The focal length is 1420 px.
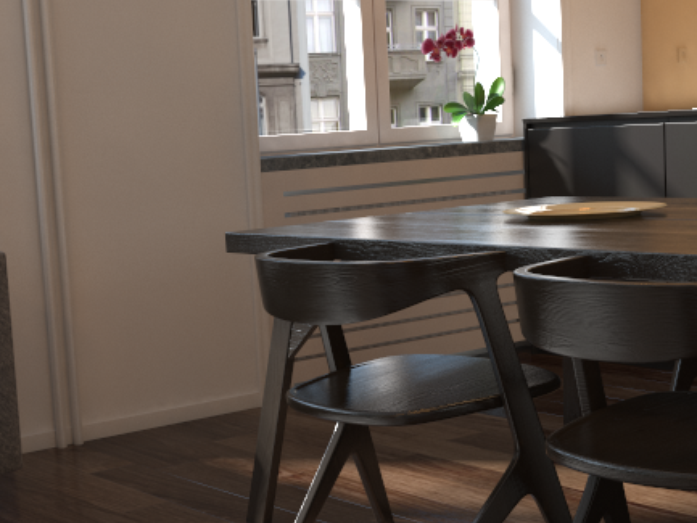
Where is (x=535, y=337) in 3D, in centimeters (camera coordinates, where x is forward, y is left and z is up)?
(218, -28, -12)

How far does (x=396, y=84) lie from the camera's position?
59.7m

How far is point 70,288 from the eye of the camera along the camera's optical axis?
4.18 metres

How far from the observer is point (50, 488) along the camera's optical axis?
3704 millimetres

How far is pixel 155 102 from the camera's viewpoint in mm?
4377

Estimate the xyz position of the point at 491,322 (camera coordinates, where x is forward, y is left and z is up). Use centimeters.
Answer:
(258, -26, -11)

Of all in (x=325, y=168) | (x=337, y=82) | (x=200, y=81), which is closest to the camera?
(x=200, y=81)

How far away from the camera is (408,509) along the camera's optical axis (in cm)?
336

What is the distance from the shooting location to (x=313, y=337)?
4844 mm

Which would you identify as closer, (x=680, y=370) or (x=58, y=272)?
(x=680, y=370)

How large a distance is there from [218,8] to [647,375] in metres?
1.90

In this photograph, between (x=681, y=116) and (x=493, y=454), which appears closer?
(x=493, y=454)

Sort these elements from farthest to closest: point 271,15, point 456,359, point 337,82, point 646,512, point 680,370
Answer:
point 337,82
point 271,15
point 680,370
point 646,512
point 456,359

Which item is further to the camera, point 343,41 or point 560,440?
point 343,41

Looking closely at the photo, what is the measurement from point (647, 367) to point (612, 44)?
1373mm

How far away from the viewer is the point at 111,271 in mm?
4307

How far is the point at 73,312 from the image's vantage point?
165 inches

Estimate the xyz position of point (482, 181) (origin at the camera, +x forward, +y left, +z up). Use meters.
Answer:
(5.26, -0.49, 0.29)

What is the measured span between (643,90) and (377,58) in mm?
1212

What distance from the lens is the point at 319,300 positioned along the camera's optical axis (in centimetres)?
256

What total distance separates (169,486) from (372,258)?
1.12 metres

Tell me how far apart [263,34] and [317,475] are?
50.1m

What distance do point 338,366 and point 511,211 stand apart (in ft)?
1.87
